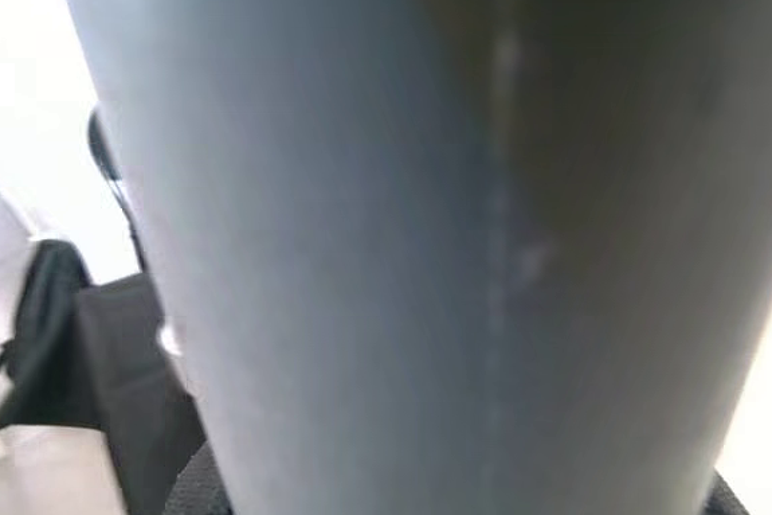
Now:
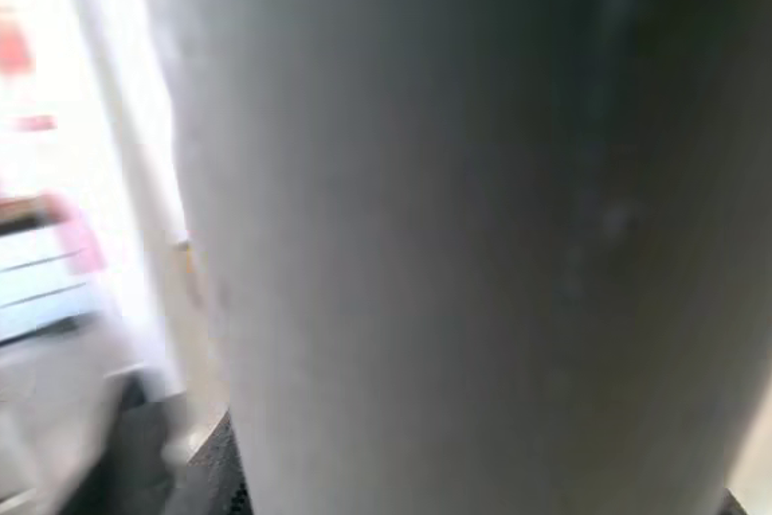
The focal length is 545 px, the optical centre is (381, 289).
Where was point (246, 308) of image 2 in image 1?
moved
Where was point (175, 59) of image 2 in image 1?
moved
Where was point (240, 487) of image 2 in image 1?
on the gripper
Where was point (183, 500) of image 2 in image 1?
on the gripper
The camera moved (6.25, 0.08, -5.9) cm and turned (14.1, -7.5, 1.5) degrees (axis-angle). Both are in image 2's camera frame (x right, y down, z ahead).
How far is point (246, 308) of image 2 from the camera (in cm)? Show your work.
Same point in image 1: it moved, so can't triangulate
Depth ≈ 5.1 cm
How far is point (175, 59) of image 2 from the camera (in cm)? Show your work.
Same point in image 1: it moved, so can't triangulate
Depth ≈ 4.3 cm
